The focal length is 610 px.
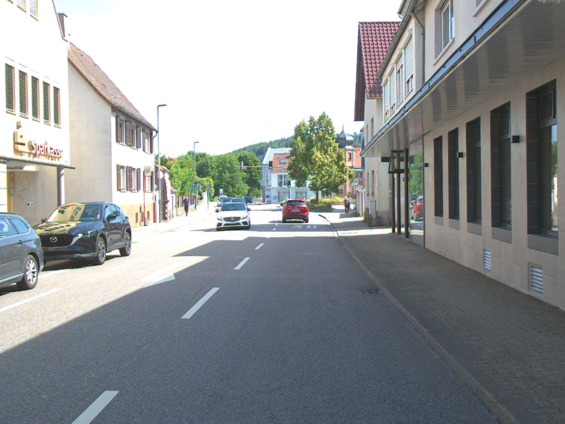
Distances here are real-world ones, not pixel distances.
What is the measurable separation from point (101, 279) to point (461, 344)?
8.61 metres

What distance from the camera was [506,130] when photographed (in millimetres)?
9833

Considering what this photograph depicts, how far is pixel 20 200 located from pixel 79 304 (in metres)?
26.2

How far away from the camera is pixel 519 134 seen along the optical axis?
916 centimetres

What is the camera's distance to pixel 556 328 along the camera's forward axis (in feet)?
21.3

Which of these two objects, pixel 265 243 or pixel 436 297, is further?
pixel 265 243

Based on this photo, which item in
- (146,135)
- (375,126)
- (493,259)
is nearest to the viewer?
(493,259)

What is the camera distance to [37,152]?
22235 millimetres

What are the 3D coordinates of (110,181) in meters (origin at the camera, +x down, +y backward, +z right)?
(-1.59, -33.28, -9.35)

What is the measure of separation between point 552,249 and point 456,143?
6.70m

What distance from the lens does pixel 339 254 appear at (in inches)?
732

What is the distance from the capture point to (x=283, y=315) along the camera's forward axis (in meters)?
8.31

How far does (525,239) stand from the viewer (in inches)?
355

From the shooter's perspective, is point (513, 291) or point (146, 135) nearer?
point (513, 291)

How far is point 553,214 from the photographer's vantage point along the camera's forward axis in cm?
786

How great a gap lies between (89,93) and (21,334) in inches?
1115

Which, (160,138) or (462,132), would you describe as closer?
(462,132)

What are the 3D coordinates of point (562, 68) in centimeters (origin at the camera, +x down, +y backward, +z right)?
(-172, -741, 351)

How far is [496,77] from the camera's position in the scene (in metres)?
8.71

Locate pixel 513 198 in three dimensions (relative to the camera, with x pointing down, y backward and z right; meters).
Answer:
(-0.21, -9.58, 3.71)

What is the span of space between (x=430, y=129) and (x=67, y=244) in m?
10.1

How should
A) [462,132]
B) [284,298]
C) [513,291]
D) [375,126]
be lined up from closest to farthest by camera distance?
[513,291], [284,298], [462,132], [375,126]

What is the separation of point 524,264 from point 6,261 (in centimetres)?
865
